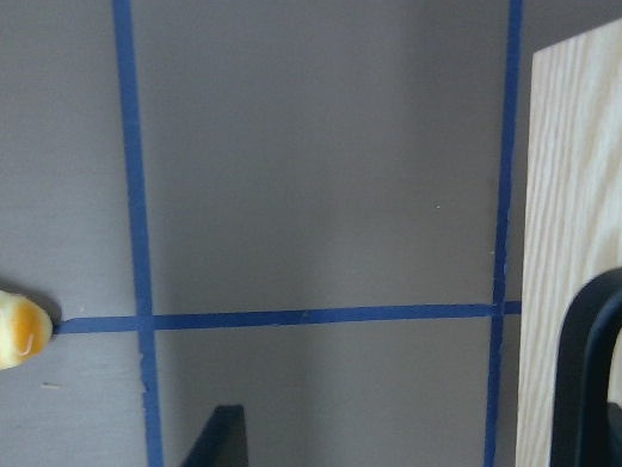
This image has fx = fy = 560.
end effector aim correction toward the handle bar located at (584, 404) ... 1.5 inches to the right / 0.7 inches up.
